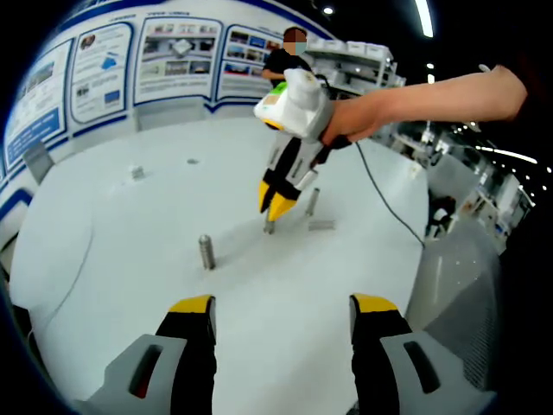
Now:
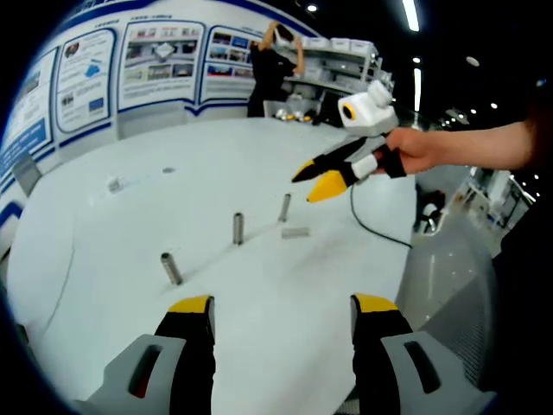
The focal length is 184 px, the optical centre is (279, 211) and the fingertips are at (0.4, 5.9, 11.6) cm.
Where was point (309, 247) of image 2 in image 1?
[333, 241]
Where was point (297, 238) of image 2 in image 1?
[323, 231]
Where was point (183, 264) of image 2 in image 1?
[217, 249]
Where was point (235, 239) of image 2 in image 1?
[266, 228]
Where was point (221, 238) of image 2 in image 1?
[250, 227]
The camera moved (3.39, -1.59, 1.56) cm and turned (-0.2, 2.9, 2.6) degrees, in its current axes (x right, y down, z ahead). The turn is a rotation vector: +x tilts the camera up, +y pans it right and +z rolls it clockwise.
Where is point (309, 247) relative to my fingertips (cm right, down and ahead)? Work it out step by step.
Same point in image 1: (333, 241)
Lens distortion: too large to triangulate
Depth ≈ 31.1 cm
Right of the camera ≈ 5.1 cm
Down from the camera ≈ 6.3 cm
From the fingertips = (right, down, depth) − fingertips = (5.1, 6.3, 31.1) − (0.4, 5.9, 11.6) = (4.7, 0.4, 19.5) cm
Is that point where the fingertips would close? no
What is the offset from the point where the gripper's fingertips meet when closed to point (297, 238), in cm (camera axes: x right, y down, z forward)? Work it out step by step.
Same point in image 1: (323, 231)
Lens distortion: small
Without the rotation = (323, 231) rotated by (0.2, -2.9, -2.6) degrees = (314, 228)
Parallax in x = 314 − 297 = 17 px
Pixels from centre = 314 − 279 = 35 px
Depth = (focal length × move right − pixels from centre × move ahead) ÷ parallax = (184 × 3.39 − 35 × 1.56) ÷ 17 = (623.76 − 54.6) ÷ 17 = 569.16 ÷ 17 = 33.5 cm
Right of the camera = (x − centre x) × depth ÷ focal length = (297 − 279) × 33.5 ÷ 184 = 3.3 cm
Down from the camera = (y − centre y) × depth ÷ focal length = (238 − 211) × 33.5 ÷ 184 = 4.9 cm
From the fingertips = (right, down, depth) − fingertips = (3.3, 4.9, 33.5) − (0.4, 5.9, 11.6) = (2.9, -1.0, 21.9) cm
Is that point where the fingertips would close? no
